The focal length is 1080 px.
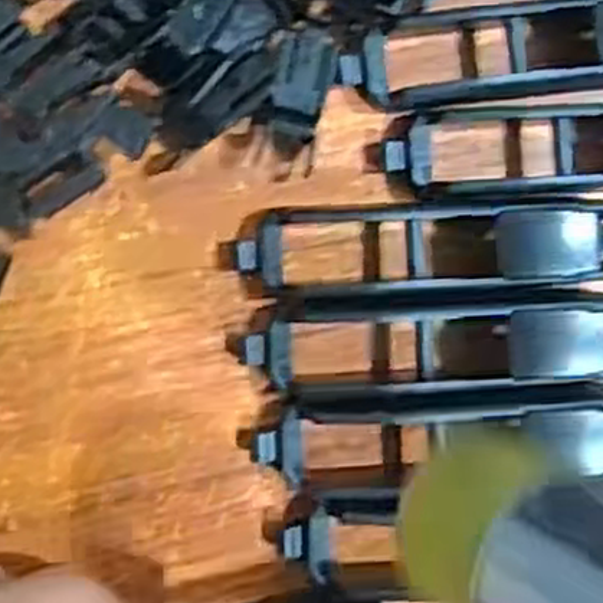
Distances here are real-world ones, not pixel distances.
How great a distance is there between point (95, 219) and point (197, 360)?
3.3cm

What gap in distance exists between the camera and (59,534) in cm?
21.4

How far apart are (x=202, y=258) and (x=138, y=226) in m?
0.014

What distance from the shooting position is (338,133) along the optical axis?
21.0 centimetres

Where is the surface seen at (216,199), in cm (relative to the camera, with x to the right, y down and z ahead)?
(-1.7, -2.0, 21.0)

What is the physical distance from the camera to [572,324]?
202mm

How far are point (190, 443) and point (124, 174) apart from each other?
2.10 inches

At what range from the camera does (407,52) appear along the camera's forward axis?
21.0 cm

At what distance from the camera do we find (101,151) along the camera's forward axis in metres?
0.208

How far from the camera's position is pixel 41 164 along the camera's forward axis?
0.644 ft

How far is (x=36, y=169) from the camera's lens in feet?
0.645

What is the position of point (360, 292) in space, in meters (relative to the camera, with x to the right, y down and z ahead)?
(0.011, -0.002, 0.200)

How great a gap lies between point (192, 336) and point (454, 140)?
65 millimetres

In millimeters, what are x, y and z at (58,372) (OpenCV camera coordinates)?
(-46, 13, 212)

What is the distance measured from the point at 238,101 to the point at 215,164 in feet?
0.053

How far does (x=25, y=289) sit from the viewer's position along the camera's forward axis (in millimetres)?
209

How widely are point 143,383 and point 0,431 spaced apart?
28 millimetres

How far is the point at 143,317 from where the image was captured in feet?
0.694
